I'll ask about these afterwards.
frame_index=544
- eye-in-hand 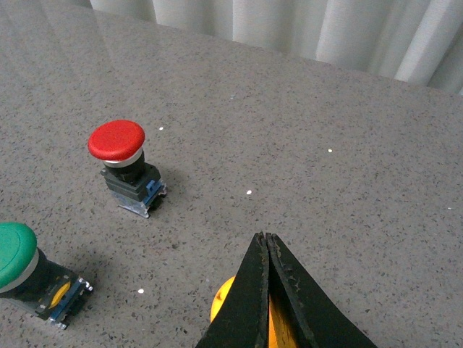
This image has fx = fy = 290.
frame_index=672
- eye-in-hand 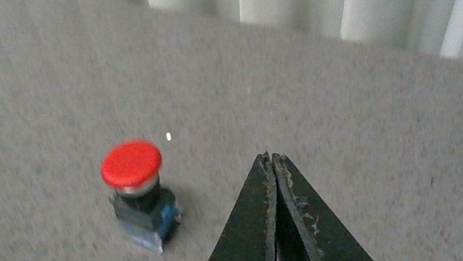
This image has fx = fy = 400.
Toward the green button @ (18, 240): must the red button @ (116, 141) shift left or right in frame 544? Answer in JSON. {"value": "left"}
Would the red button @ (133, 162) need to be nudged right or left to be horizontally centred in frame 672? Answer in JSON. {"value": "right"}
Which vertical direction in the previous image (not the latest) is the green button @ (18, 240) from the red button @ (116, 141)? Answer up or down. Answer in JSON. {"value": "down"}
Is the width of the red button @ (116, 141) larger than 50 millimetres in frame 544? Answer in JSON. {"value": false}
